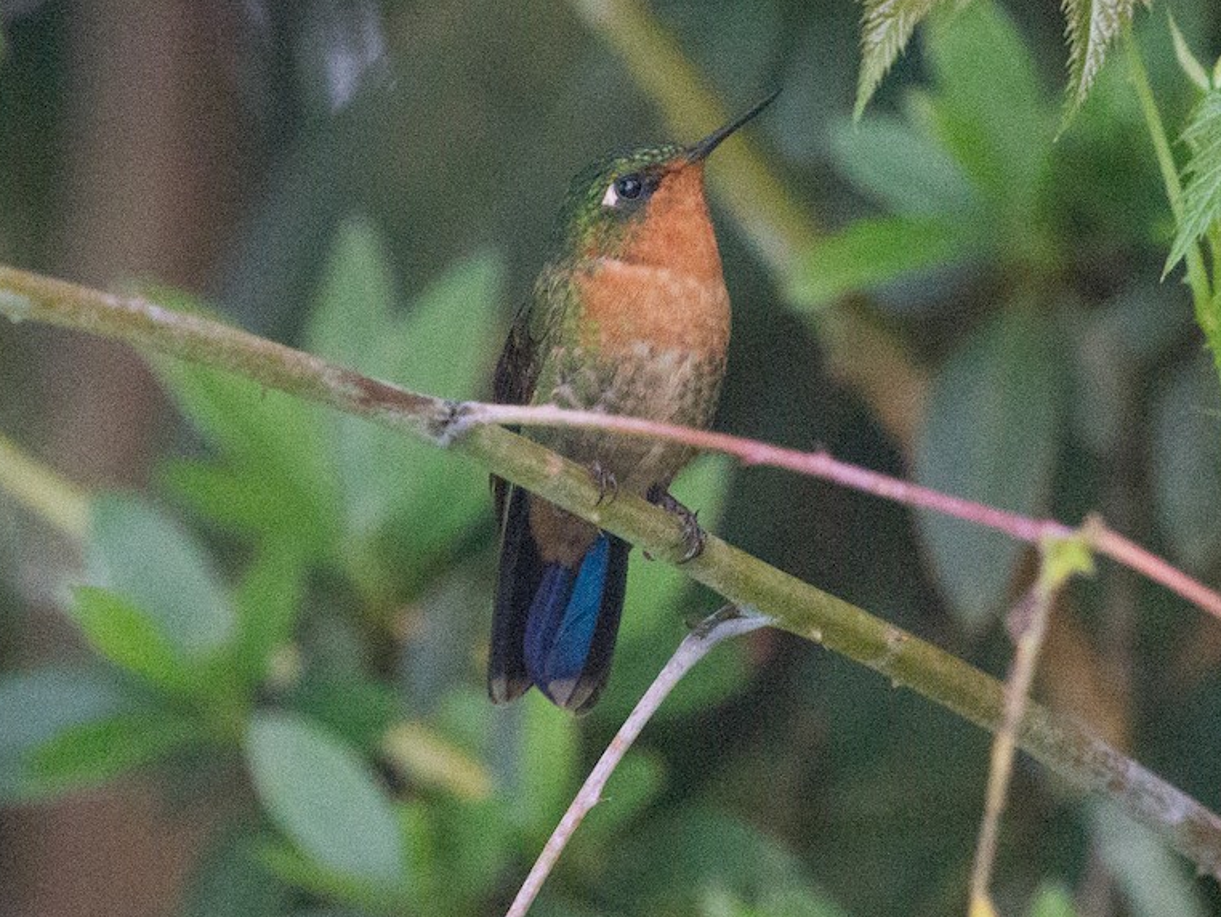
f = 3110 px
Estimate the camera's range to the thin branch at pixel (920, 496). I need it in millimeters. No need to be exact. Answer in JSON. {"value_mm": 407}
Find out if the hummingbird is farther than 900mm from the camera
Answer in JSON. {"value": false}
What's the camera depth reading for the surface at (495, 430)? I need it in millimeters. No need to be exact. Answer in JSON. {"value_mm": 410}
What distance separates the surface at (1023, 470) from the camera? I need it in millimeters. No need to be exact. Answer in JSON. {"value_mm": 747}
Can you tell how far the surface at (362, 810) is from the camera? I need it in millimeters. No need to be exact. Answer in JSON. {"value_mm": 740}
